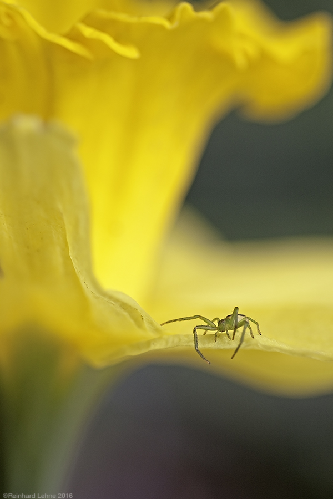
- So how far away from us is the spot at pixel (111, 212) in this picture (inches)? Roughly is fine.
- ~5 inches
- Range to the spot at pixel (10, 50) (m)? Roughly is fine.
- ~0.12 meters
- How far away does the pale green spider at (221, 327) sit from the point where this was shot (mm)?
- ~115 millimeters
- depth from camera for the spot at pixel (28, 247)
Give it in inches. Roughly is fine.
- ~4 inches
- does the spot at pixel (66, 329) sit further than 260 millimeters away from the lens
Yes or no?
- No
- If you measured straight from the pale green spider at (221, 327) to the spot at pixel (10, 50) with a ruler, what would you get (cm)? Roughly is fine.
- ~5 centimeters
